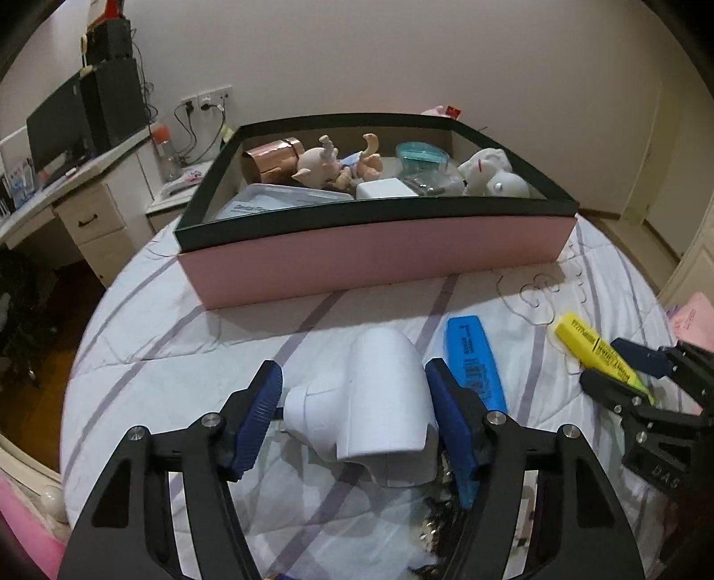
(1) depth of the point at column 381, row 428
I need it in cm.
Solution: 6.6
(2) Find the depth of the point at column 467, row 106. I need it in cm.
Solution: 104.7
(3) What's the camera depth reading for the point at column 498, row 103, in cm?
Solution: 103.1
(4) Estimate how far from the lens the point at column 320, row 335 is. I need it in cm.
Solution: 14.2
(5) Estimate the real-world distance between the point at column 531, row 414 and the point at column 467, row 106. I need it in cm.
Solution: 145.8
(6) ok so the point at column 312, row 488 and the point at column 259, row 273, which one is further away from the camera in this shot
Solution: point at column 259, row 273
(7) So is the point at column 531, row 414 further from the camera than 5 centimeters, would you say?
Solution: Yes
